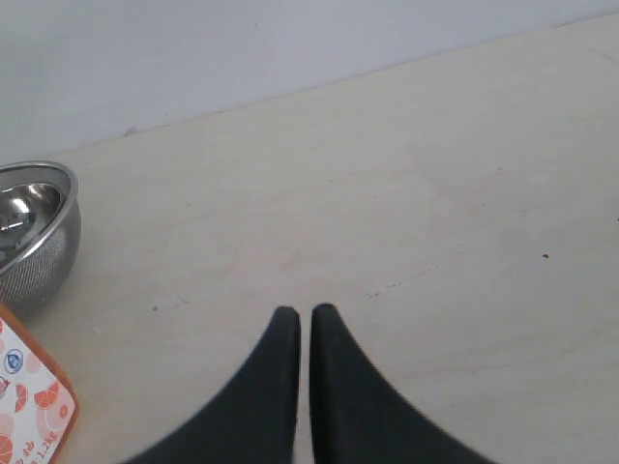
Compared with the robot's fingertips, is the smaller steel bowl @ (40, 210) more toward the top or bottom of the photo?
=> The smaller steel bowl @ (40, 210) is nearer the top of the photo than the robot's fingertips.
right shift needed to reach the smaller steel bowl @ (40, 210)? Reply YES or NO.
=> NO
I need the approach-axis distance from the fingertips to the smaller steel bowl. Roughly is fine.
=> Around 330 mm to go.
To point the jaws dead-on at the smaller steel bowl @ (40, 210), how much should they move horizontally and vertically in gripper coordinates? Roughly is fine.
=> Move 251 mm left and 88 mm down.
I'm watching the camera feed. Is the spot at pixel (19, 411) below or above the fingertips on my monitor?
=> The spot at pixel (19, 411) appears below the fingertips in the 2D image.
